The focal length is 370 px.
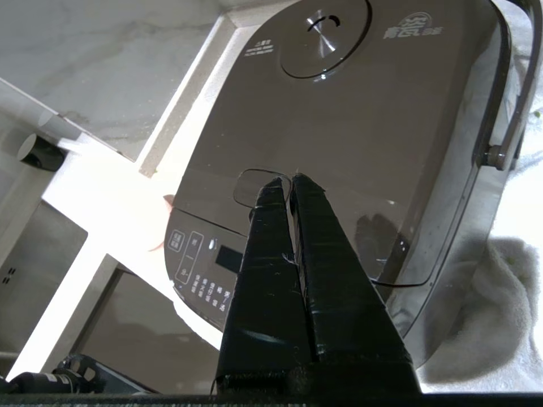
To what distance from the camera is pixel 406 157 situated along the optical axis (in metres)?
0.219

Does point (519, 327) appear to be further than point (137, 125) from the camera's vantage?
No

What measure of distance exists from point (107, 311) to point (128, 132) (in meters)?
0.375

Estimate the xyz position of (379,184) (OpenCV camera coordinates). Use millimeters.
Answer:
(65, -11, 224)

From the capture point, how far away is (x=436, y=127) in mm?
214

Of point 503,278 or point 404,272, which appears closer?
point 404,272

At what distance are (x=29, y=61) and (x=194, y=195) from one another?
18.57 inches

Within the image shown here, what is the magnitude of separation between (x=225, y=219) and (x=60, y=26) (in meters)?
0.542

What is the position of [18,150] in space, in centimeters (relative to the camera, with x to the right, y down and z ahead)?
(-78.3, -16.3, 111.6)

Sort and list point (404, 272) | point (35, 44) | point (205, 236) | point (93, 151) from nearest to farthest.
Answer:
point (404, 272)
point (205, 236)
point (35, 44)
point (93, 151)

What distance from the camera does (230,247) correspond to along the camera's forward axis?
278mm

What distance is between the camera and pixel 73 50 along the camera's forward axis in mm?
630

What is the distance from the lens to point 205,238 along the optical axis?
303 mm

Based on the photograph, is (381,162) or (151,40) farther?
(151,40)

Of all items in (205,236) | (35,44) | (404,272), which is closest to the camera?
(404,272)

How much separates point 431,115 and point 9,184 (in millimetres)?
1273

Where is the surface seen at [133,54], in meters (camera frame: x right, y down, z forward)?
(-0.268, -0.288, 0.705)

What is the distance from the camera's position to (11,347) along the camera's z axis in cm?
114.0

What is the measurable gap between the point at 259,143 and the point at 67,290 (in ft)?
2.204

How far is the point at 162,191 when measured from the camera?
695 millimetres

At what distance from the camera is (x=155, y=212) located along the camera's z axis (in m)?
0.681

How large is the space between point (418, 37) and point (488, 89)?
5.5 cm

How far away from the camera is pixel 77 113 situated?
663 millimetres
